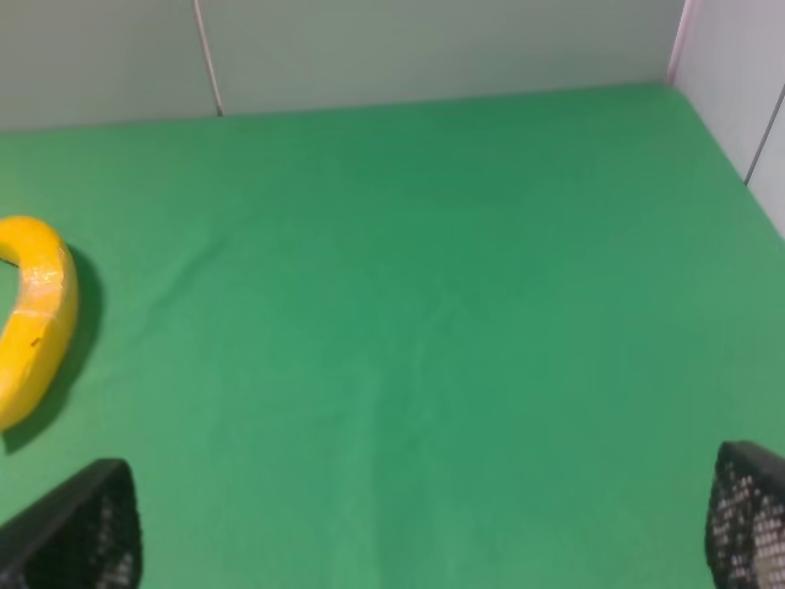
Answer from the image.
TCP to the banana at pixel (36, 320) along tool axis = 13 inches
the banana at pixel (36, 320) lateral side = Left
